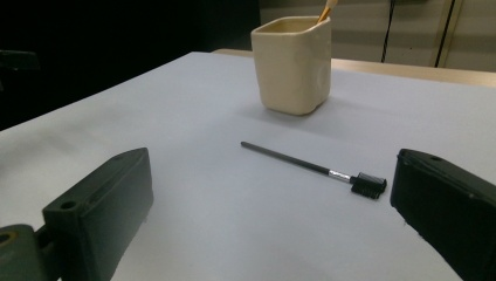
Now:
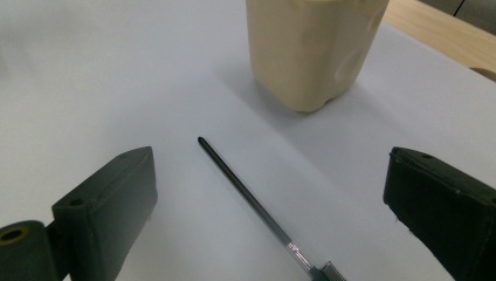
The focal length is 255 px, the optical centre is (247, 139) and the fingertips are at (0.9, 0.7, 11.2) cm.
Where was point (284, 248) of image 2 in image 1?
[326, 176]
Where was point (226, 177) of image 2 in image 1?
[269, 156]
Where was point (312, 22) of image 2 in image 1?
[298, 47]
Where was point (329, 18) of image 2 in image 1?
[306, 43]
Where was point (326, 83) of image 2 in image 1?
[314, 88]
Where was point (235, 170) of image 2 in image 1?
[274, 151]
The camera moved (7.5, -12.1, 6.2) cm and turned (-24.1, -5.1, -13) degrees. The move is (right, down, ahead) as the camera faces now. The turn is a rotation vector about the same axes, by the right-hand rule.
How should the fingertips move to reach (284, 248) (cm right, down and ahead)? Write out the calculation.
Match in image 1: (326, 176)
Lens distortion: small
Without the rotation = (326, 176) rotated by (24.1, 5.1, 13) degrees = (355, 88)
Disparity in y = 88 - 248 = -160 px
Pixels from centre = 88 - 139 = -51 px
Depth = (focal length * move down - pixels from centre * move ahead) / disparity = (255 * (-12.1) - (-51) * 6.2) / (-160) = (-3085.5 - (-316.2)) / (-160) = -2769.3 / (-160) = 17.3 cm
Right of the camera = (x - centre x) * depth / focal length = (284 - 247) * 17.3 / 255 = 2.5 cm
Down from the camera = (y - centre y) * depth / focal length = (248 - 139) * 17.3 / 255 = 7.4 cm
Offset = (right, down, depth) - fingertips = (2.5, 7.4, 17.3) - (0.9, 0.7, 11.2) = (1.6, 6.7, 6.1) cm
Would closing now pinch that exact spot? no
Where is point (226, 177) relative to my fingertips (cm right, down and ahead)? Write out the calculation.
Match in image 1: (269, 156)
Lens distortion: small
Without the rotation = (269, 156) rotated by (24.1, 5.1, 13) degrees = (302, 53)
Disparity in y = 53 - 177 = -124 px
Pixels from centre = 53 - 139 = -86 px
Depth = (focal length * move down - pixels from centre * move ahead) / disparity = (255 * (-12.1) - (-86) * 6.2) / (-124) = (-3085.5 - (-533.2)) / (-124) = -2552.3 / (-124) = 20.6 cm
Right of the camera = (x - centre x) * depth / focal length = (226 - 247) * 20.6 / 255 = -1.7 cm
Down from the camera = (y - centre y) * depth / focal length = (177 - 139) * 20.6 / 255 = 3.1 cm
Offset = (right, down, depth) - fingertips = (-1.7, 3.1, 20.6) - (0.9, 0.7, 11.2) = (-2.6, 2.4, 9.4) cm
Would closing now pinch that exact spot? no
